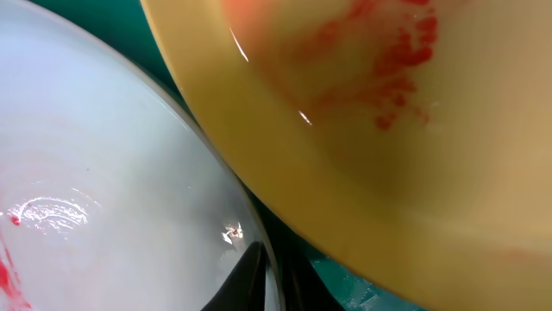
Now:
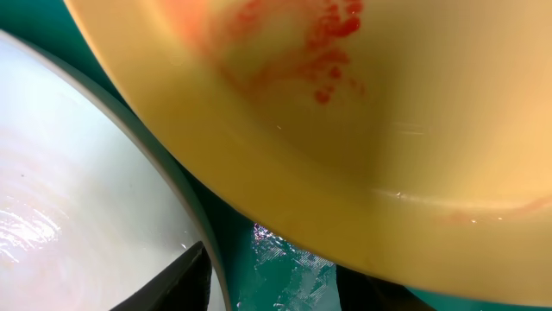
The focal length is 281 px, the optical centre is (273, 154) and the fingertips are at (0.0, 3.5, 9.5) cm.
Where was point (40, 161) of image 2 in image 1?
[104, 157]
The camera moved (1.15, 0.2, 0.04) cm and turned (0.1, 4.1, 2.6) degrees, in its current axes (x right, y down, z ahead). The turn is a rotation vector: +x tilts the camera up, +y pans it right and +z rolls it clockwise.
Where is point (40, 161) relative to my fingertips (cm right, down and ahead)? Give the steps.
Match in image 1: (104, 157)
Lens distortion: small
With the camera's turn undone = (104, 157) rotated by (-0.1, -4.1, -2.6) degrees = (76, 166)
Disparity in x = 76 − 40 = 36 px
Pixels from centre = 76 − 273 = -197 px
Depth = (focal length × move right − pixels from centre × move ahead) ÷ disparity = (281 × 1.15 − (-197) × 0.04) ÷ 36 = (323.15 − (-7.88)) ÷ 36 = 331.03 ÷ 36 = 9.2 cm
Right of the camera = (x − centre x) × depth ÷ focal length = (40 − 273) × 9.2 ÷ 281 = -7.6 cm
Down from the camera = (y − centre y) × depth ÷ focal length = (161 − 154) × 9.2 ÷ 281 = 0.2 cm
From the fingertips = (right, down, depth) − fingertips = (-7.6, 0.2, 9.2) − (0.0, 3.5, 9.5) = (-7.6, -3.3, -0.3) cm
Between the fingers? no
